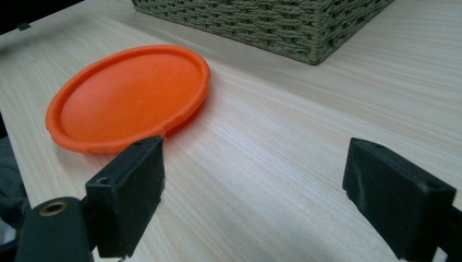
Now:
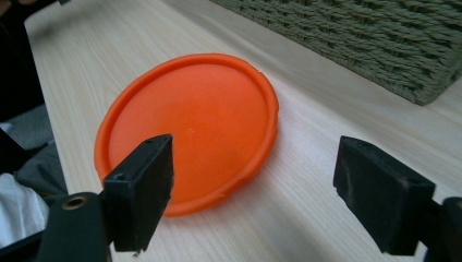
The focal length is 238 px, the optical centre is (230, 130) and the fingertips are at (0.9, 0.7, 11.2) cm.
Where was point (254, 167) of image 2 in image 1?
[188, 108]
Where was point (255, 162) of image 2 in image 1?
[189, 105]
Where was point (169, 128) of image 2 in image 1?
[119, 102]
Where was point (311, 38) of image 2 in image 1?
[236, 31]
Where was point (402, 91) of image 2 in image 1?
[301, 57]
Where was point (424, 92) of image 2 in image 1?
[312, 52]
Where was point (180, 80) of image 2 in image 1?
[129, 67]
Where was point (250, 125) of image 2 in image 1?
[188, 90]
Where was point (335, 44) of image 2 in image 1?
[252, 31]
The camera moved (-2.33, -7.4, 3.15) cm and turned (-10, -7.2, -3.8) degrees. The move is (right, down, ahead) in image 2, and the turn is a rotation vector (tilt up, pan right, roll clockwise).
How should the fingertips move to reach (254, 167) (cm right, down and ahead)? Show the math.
In image 1: (188, 108)
Lens distortion: small
Without the rotation = (188, 108) rotated by (10, 7.2, 3.8) degrees = (220, 64)
Parallax in y = 64 - 167 = -103 px
Pixels from centre = 64 - 130 = -66 px
Depth = (focal length × move down - pixels from centre × move ahead) / parallax = (238 × (-7.4) - (-66) × 3.15) / (-103) = (-1761.2 - (-207.9)) / (-103) = -1553.3 / (-103) = 15.1 cm
Right of the camera = (x - centre x) × depth / focal length = (254 - 230) × 15.1 / 238 = 1.5 cm
Down from the camera = (y - centre y) × depth / focal length = (167 - 130) × 15.1 / 238 = 2.3 cm
Offset = (right, down, depth) - fingertips = (1.5, 2.3, 15.1) - (0.9, 0.7, 11.2) = (0.6, 1.6, 3.9) cm
Would the fingertips close on that exact spot? no
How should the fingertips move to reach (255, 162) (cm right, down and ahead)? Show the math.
In image 1: (189, 105)
Lens distortion: small
Without the rotation = (189, 105) rotated by (10, 7.2, 3.8) degrees = (222, 61)
Parallax in y = 61 - 162 = -101 px
Pixels from centre = 61 - 130 = -69 px
Depth = (focal length × move down - pixels from centre × move ahead) / parallax = (238 × (-7.4) - (-69) × 3.15) / (-101) = (-1761.2 - (-217.35)) / (-101) = -1543.85 / (-101) = 15.3 cm
Right of the camera = (x - centre x) × depth / focal length = (255 - 230) × 15.3 / 238 = 1.6 cm
Down from the camera = (y - centre y) × depth / focal length = (162 - 130) × 15.3 / 238 = 2.1 cm
Offset = (right, down, depth) - fingertips = (1.6, 2.1, 15.3) - (0.9, 0.7, 11.2) = (0.7, 1.4, 4.1) cm
Would the fingertips close on that exact spot? no
